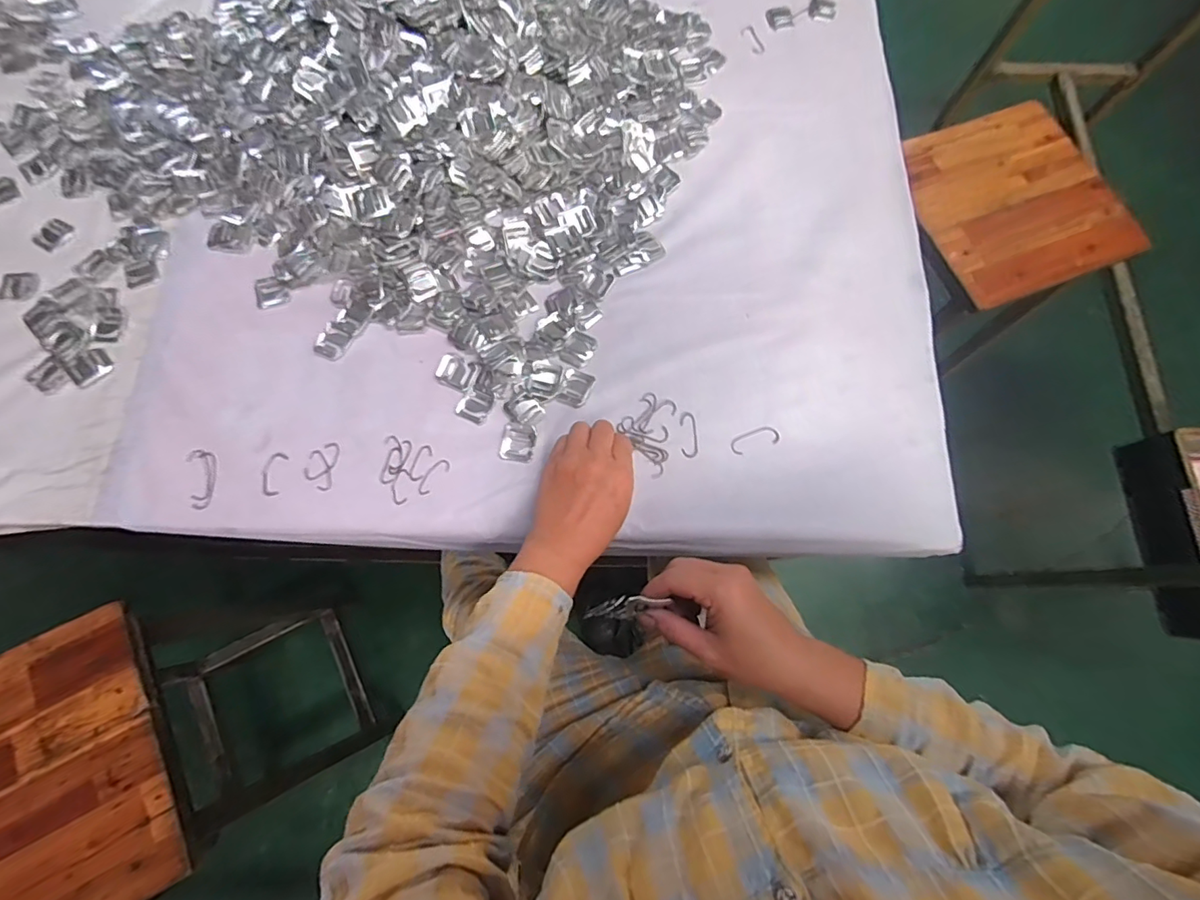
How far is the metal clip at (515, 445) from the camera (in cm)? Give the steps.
Edge pixels: (523, 424), (514, 462)
True size: about 3.6 cm
Size in pixels = sqrt((523 - 514)^2 + (462 - 424)^2) = 39 px
Focal length: about 520 px
Distance = focal length * true size / size in pixels = 520 * 3.6 / 39 = 48.0 cm
